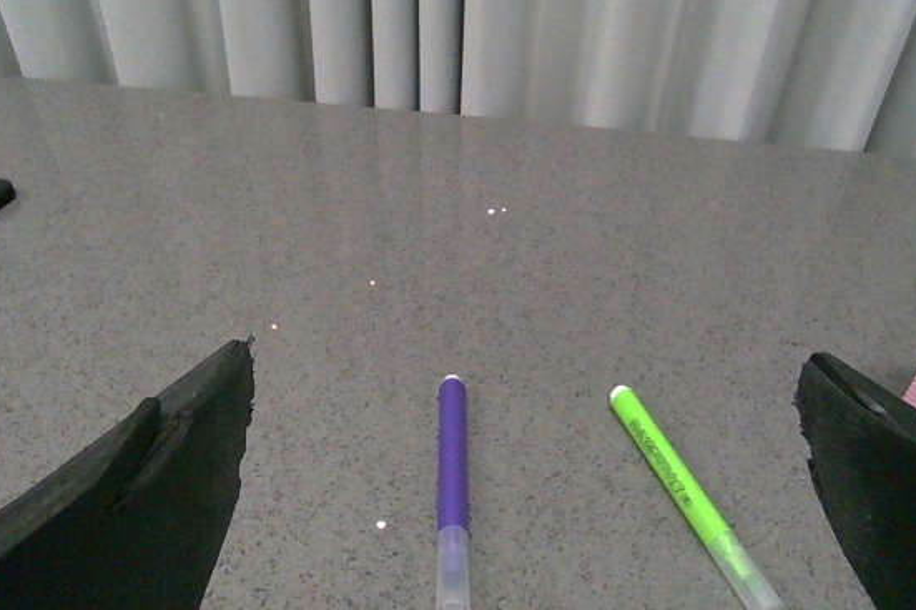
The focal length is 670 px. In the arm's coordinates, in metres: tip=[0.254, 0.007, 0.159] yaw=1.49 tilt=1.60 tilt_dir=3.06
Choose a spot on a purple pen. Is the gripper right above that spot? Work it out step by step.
Purple pen: pixel (453, 476)
Going straight down, the gripper lands: below the picture
Gap right in the picture ≈ -0.007 m
Gap up in the picture ≈ 0.153 m
Picture right, in the arm's axes = (cos(yaw), sin(yaw)) = (cos(1.49), sin(1.49)) = (0.081, 0.997)
Picture up, in the arm's axes = (-sin(yaw), cos(yaw)) = (-0.997, 0.081)
Move = gap right * picture right + gap up * picture up = -0.007 * (0.081, 0.997) + 0.153 * (-0.997, 0.081) = (-0.153, 0.005) m
Goal = tip + move = (0.254, 0.007) + (-0.153, 0.005) = (0.101, 0.012) m
Distance to move = sqrt((-0.153)^2 + 0.005^2) = 0.153 m
Lined up (within 0.02 m)? 0.153 >= 0.02, so no
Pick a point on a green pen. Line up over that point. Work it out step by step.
Green pen: pixel (675, 486)
Going straight down, the gripper lands: below the picture
Gap right in the picture ≈ 0.103 m
Gap up in the picture ≈ 0.146 m
Picture right, in the arm's axes = (cos(yaw), sin(yaw)) = (cos(1.49), sin(1.49)) = (0.081, 0.997)
Picture up, in the arm's axes = (-sin(yaw), cos(yaw)) = (-0.997, 0.081)
Move = gap right * picture right + gap up * picture up = 0.103 * (0.081, 0.997) + 0.146 * (-0.997, 0.081) = (-0.137, 0.115) m
Goal = tip + move = (0.254, 0.007) + (-0.137, 0.115) = (0.117, 0.122) m
Distance to move = sqrt((-0.137)^2 + 0.115^2) = 0.179 m
Already lined up (within 0.02 m)? 0.179 >= 0.02, so no
